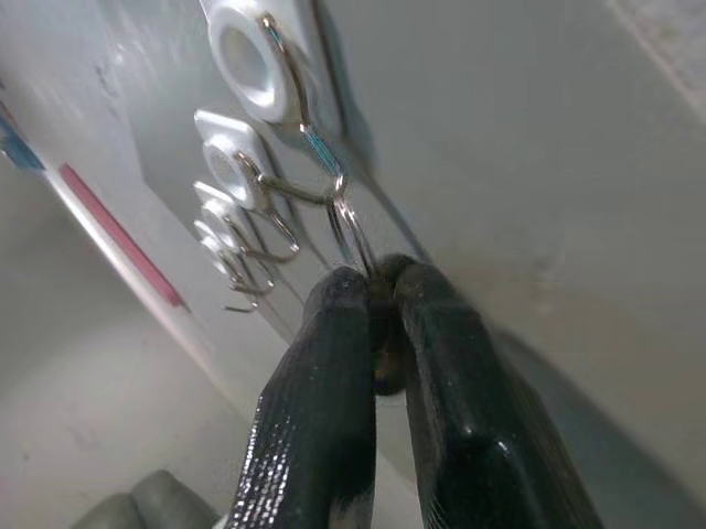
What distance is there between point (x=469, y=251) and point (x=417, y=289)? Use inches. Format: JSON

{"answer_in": 0.8}

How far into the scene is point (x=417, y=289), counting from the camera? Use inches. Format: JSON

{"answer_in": 3.4}

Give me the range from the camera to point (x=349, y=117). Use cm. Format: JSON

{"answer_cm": 10.3}

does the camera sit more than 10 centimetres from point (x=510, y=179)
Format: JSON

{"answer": false}

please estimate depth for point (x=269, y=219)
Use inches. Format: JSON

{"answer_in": 7.2}

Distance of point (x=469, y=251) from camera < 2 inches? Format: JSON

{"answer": false}

